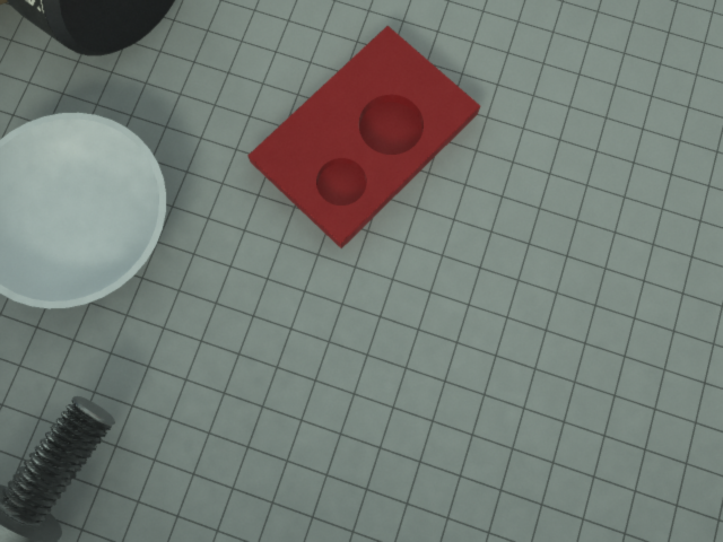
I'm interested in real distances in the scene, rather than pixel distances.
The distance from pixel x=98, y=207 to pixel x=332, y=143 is 10.9 cm.
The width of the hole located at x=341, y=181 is 2.2 cm.
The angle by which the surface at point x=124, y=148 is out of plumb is 37 degrees.
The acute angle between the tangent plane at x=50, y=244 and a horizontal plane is 0 degrees.
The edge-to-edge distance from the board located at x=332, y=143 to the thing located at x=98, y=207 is 3.9 cm.
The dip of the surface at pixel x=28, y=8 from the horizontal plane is 78 degrees.
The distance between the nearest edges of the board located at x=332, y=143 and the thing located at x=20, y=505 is 11.7 cm.
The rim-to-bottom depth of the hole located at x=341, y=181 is 0.6 cm.
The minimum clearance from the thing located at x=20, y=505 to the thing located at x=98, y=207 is 3.6 cm.
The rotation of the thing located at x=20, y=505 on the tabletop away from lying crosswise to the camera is 56 degrees.
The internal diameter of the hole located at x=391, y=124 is 3.0 cm.
